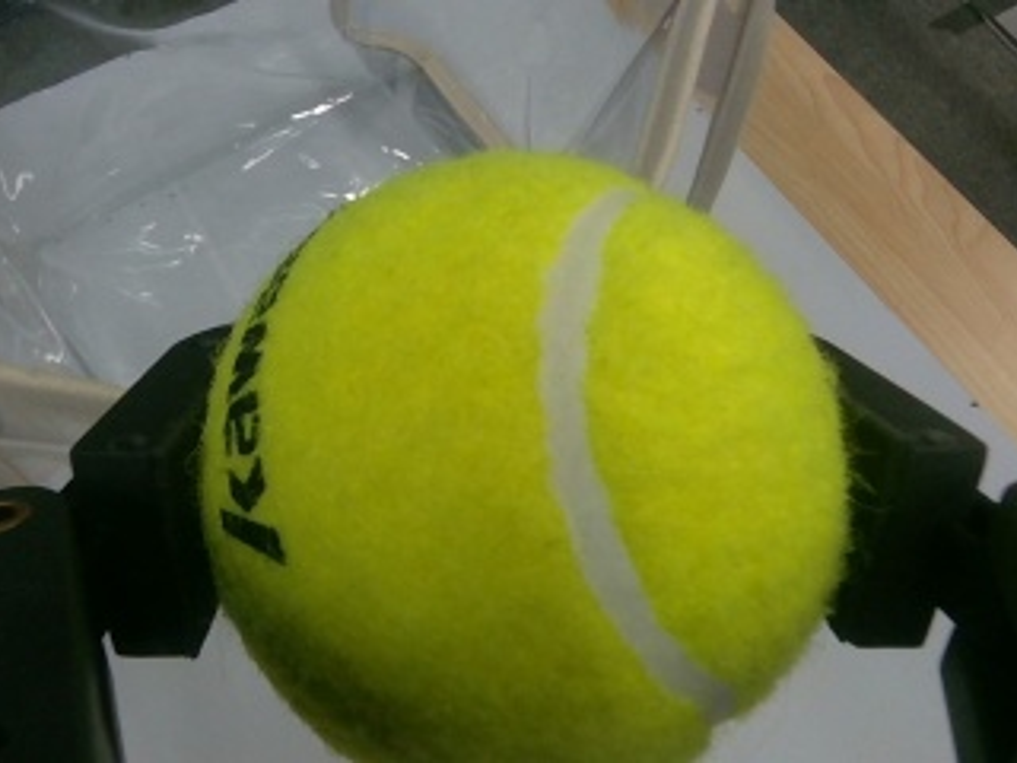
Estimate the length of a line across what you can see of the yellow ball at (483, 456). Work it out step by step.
Actual size ≈ 6.6 cm
Opposite edges: (204, 456), (846, 456)
Size in pixels = 846 - 204 = 642 px
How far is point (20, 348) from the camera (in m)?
0.325
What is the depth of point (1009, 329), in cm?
35.6
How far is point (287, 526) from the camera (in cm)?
6.3
